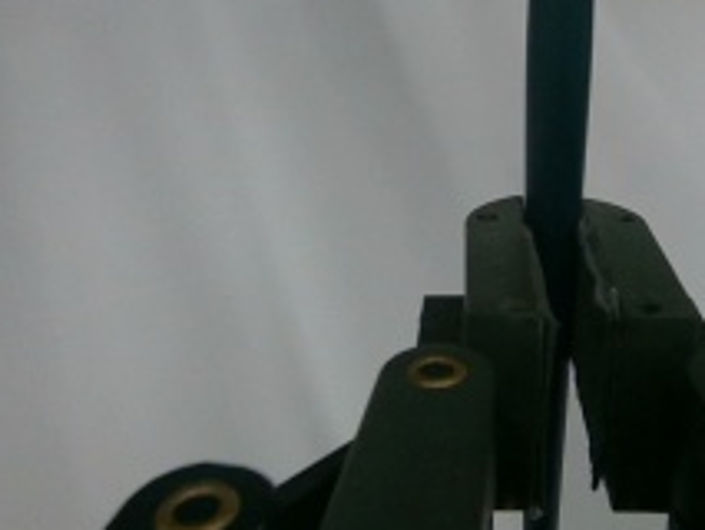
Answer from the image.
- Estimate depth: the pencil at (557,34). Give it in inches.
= 2.7
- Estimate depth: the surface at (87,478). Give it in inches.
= 6.3
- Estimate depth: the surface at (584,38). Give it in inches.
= 2.8
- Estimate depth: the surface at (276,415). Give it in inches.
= 6.6
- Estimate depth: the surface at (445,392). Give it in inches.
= 2.6
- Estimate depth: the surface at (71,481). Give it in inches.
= 6.3
